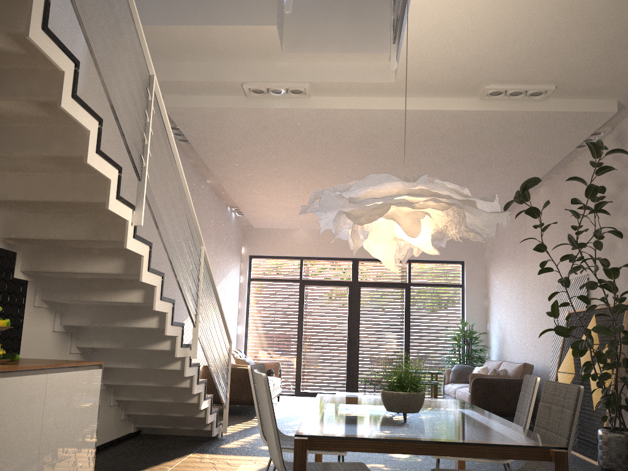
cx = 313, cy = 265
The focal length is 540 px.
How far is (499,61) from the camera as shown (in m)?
4.72

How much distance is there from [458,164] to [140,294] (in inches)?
182

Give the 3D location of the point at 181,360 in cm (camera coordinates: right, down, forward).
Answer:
(-115, 83, 471)

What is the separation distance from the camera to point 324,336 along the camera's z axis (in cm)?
1139

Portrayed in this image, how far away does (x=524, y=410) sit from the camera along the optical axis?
10.4ft

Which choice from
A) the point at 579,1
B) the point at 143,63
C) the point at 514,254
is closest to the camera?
the point at 143,63

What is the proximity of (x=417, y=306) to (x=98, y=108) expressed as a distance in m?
8.05

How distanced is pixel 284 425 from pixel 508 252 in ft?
17.3

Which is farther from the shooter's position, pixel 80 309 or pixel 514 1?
pixel 80 309

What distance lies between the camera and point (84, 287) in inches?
155

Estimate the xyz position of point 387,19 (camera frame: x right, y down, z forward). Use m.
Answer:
(0.69, -2.29, 5.07)

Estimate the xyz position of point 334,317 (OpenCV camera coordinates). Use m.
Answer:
(0.43, 1.11, 11.44)

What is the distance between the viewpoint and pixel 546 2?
3.90 m

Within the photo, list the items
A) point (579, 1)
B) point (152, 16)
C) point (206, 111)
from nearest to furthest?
point (579, 1) < point (152, 16) < point (206, 111)

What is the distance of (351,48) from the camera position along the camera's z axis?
16.6 feet

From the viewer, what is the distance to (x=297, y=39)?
5091mm

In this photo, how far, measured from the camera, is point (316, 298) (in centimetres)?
1152

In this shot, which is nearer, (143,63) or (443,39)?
(143,63)

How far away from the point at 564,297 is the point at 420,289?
4.42 metres

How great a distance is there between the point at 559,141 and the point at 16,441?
591 centimetres

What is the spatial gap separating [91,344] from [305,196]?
16.2 feet

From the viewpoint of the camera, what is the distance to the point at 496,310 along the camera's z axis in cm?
1045

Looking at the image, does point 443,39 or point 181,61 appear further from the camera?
point 181,61
